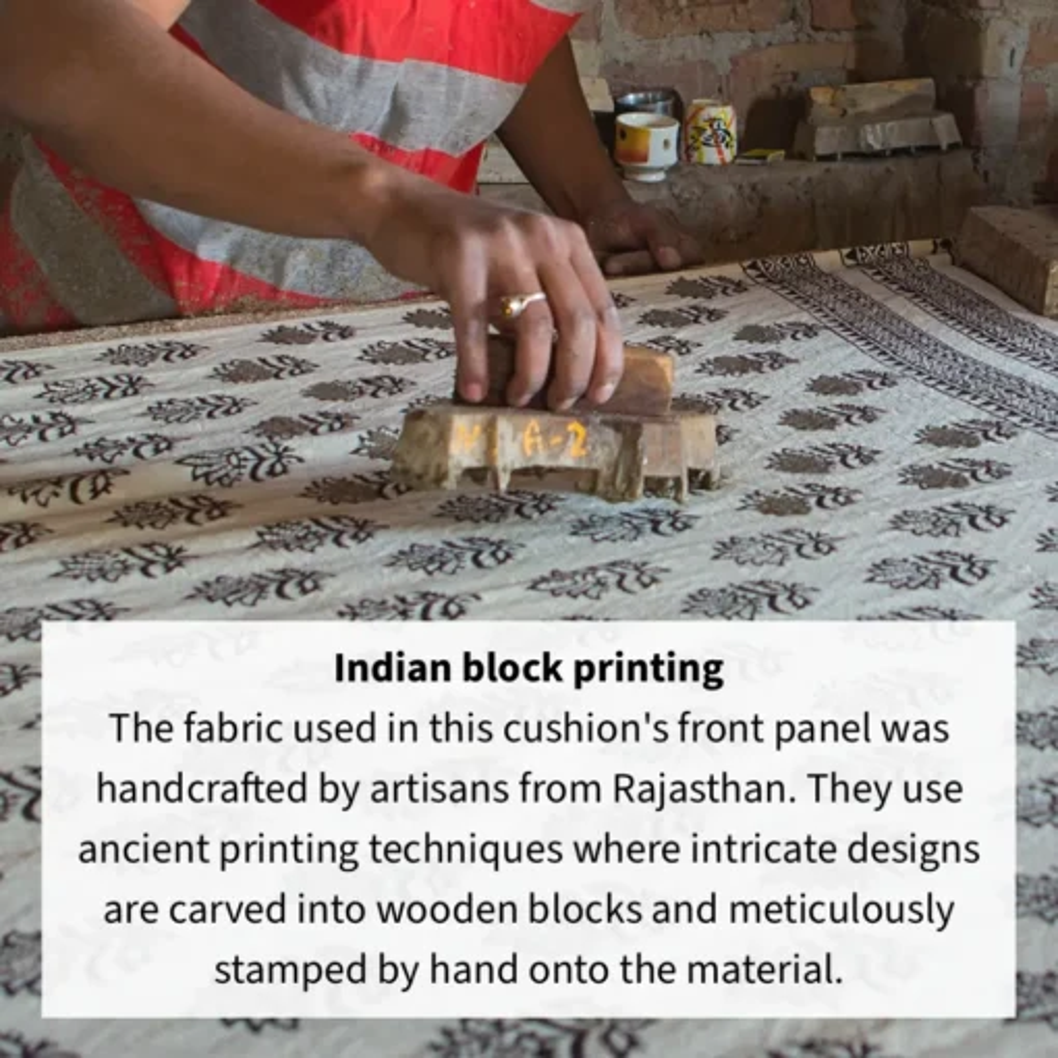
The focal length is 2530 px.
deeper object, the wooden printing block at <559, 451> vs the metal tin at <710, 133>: the metal tin
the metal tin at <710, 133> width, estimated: 0.06 m
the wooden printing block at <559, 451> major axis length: 0.21 m
